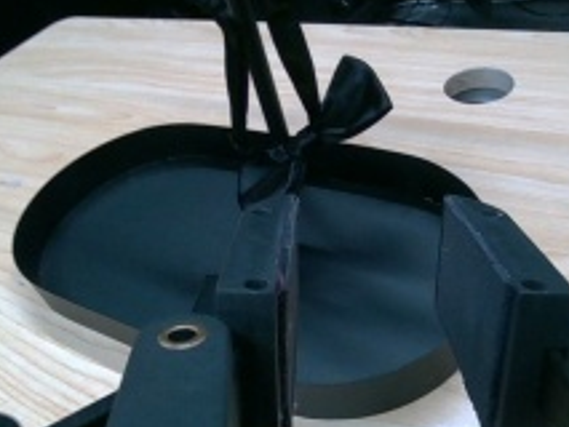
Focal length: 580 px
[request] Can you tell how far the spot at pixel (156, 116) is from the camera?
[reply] 0.499 m.
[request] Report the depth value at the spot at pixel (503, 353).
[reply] 0.075 m.
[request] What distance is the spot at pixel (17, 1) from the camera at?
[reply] 1.202 m.
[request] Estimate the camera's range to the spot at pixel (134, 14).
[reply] 1.561 m.
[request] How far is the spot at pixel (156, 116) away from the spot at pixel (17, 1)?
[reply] 0.890 m.
